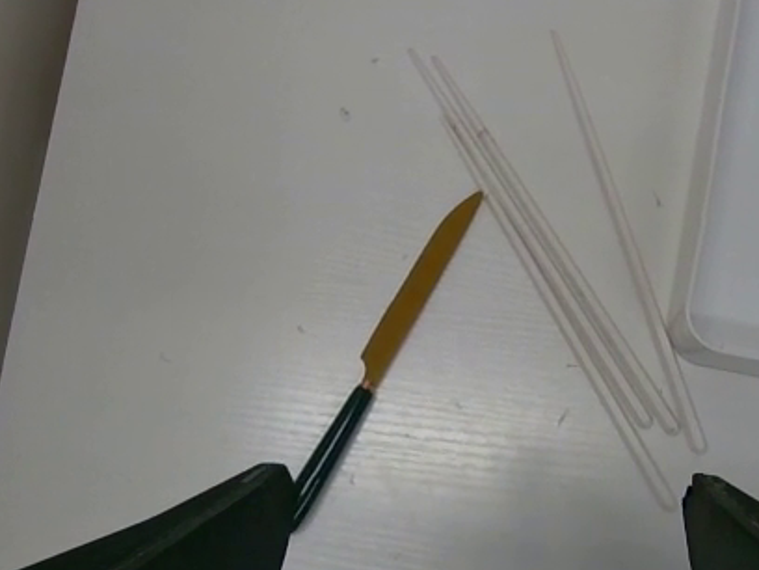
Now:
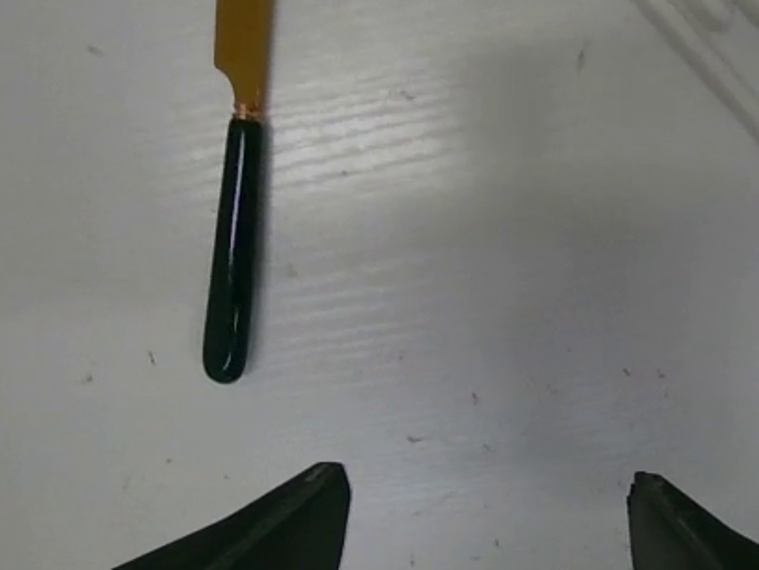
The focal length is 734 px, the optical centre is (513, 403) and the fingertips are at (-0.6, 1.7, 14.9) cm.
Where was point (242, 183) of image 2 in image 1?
[348, 421]
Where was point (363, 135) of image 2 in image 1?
[426, 418]
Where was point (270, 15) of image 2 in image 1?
[402, 342]
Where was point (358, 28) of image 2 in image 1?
[444, 364]
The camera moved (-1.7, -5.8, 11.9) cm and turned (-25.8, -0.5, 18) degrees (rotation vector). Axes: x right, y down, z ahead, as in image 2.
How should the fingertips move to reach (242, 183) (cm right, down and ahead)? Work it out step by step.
Same point in image 1: (348, 421)
Lens distortion: small
Corrected for the turn = (348, 421) rotated by (25.8, 0.5, -18) degrees = (302, 133)
Disparity in x = 302 - 242 = 60 px
Pixels from centre = 302 - 513 = -211 px
Depth = (focal length · move right - pixels from centre · move ahead) / disparity = (734 · (-1.7) - (-211) · 11.9) / 60 = (-1247.8 - (-2510.9)) / 60 = 1263.1 / 60 = 21.1 cm
Right of the camera = (x - centre x) · depth / focal length = (242 - 513) · 21.1 / 734 = -7.8 cm
Down from the camera = (y - centre y) · depth / focal length = (183 - 403) · 21.1 / 734 = -6.3 cm
From the fingertips = (right, down, depth) - fingertips = (-7.8, -6.3, 21.1) - (-0.6, 1.7, 14.9) = (-7.2, -8.0, 6.2) cm
Between the fingers? no
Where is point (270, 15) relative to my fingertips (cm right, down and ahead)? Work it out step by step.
Same point in image 1: (402, 342)
Lens distortion: small
Corrected for the turn = (402, 342) rotated by (25.8, 0.5, -18) degrees = (321, 22)
Disparity in x = 321 - 270 = 51 px
Pixels from centre = 321 - 513 = -192 px
Depth = (focal length · move right - pixels from centre · move ahead) / disparity = (734 · (-1.7) - (-192) · 11.9) / 51 = (-1247.8 - (-2284.8)) / 51 = 1037 / 51 = 20.3 cm
Right of the camera ≈ -6.8 cm
Down from the camera ≈ -10.9 cm
From the fingertips = (right, down, depth) - fingertips = (-6.8, -10.9, 20.3) - (-0.6, 1.7, 14.9) = (-6.2, -12.6, 5.4) cm
Between the fingers? no
